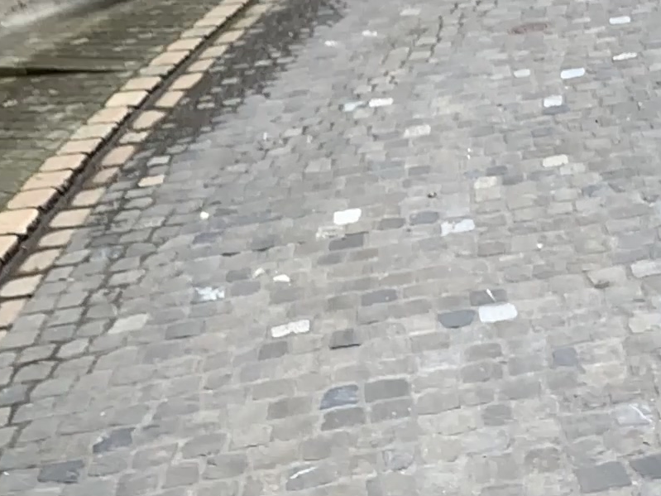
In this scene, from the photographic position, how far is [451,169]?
437 cm

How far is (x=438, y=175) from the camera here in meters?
4.34

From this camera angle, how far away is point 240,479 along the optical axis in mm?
2897

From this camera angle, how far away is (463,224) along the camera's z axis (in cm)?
392

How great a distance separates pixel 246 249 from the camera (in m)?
4.10

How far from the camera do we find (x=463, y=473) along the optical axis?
2731mm

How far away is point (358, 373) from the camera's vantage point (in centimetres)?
322

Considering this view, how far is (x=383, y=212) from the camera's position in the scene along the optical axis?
414 cm
